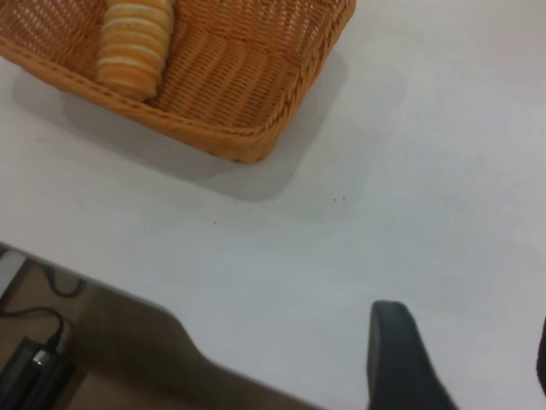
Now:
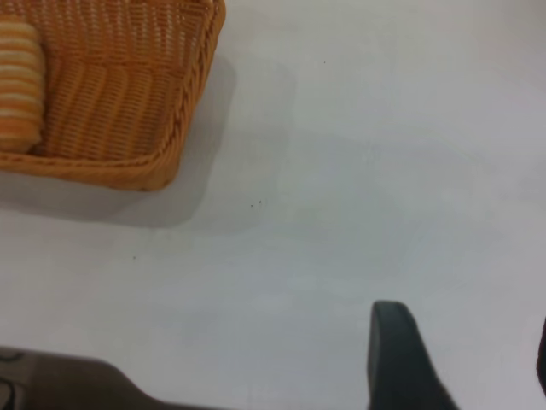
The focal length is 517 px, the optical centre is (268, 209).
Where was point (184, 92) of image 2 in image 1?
[300, 76]
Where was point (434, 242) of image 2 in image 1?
[513, 278]
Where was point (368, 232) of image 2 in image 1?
[446, 253]
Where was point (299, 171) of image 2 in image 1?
[390, 177]
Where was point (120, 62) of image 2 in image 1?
[241, 38]
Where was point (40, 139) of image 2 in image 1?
[155, 94]
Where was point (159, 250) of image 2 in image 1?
[238, 221]
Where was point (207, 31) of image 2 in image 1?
[334, 22]
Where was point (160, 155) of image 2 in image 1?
[265, 130]
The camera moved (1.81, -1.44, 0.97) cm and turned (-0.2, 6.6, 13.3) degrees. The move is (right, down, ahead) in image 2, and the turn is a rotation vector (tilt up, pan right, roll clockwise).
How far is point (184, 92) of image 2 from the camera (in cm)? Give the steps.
In image 1: (300, 76)
Lens distortion: small
Without the rotation = (300, 76) rotated by (0.2, -6.6, -13.3) degrees = (209, 77)
Disparity in x = 209 - 184 = 25 px
Pixels from centre = 209 - 268 = -59 px
Depth = (focal length · move right - pixels from centre · move ahead) / disparity = (517 · 1.81 - (-59) · 0.97) / 25 = (935.77 - (-57.23)) / 25 = 993 / 25 = 39.7 cm
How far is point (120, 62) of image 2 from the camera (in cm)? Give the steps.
In image 1: (241, 38)
Lens distortion: small
Without the rotation = (241, 38) rotated by (0.2, -6.6, -13.3) degrees = (141, 51)
Disparity in x = 141 - 120 = 21 px
Pixels from centre = 141 - 268 = -127 px
Depth = (focal length · move right - pixels from centre · move ahead) / disparity = (517 · 1.81 - (-127) · 0.97) / 21 = (935.77 - (-123.19)) / 21 = 1058.96 / 21 = 50.4 cm
